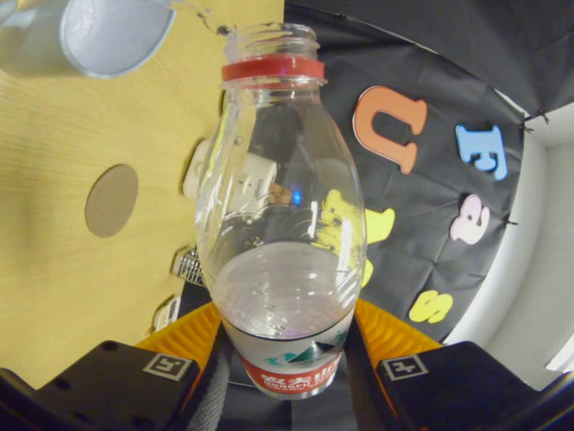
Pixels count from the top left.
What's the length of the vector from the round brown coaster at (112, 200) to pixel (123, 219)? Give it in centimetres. 4.7
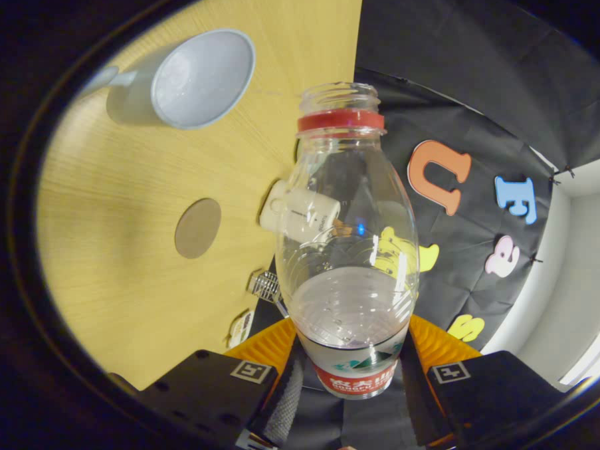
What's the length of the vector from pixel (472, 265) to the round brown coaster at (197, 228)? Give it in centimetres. 110.0
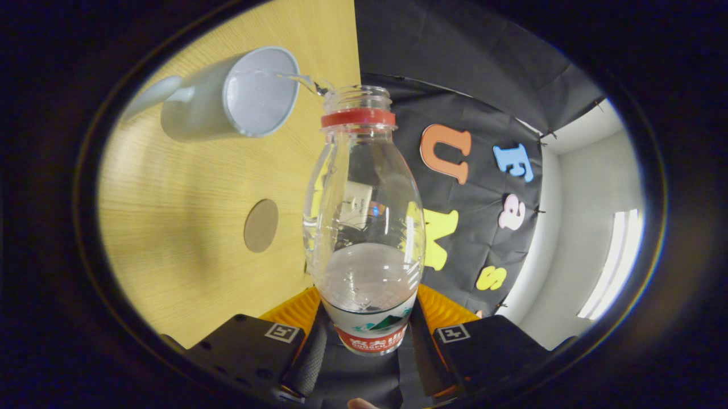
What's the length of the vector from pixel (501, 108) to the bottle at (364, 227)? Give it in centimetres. 148.9
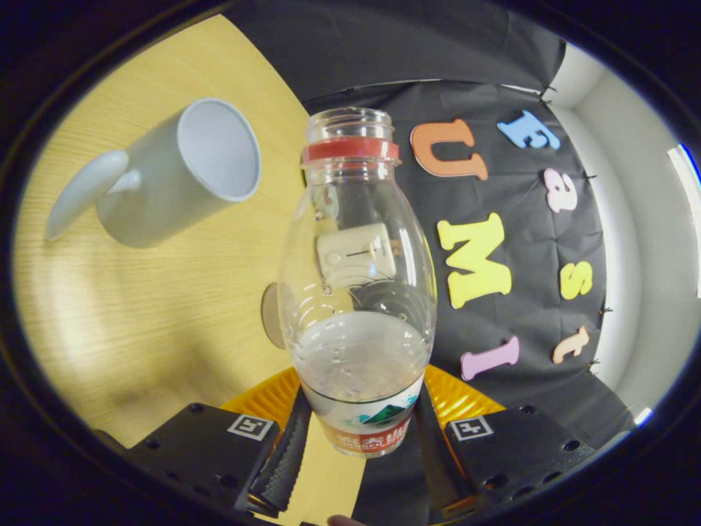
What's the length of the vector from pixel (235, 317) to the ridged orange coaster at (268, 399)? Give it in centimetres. 19.1
